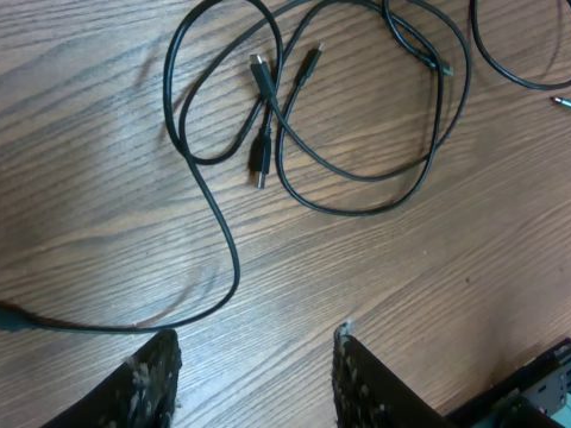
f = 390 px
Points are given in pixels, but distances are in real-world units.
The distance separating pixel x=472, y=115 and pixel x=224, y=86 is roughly 25.7cm.
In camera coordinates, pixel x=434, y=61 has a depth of 35.8cm.
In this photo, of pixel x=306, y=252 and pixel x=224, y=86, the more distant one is pixel x=306, y=252.
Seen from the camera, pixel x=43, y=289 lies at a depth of 26.2cm.
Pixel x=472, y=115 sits 39.6cm from the camera.
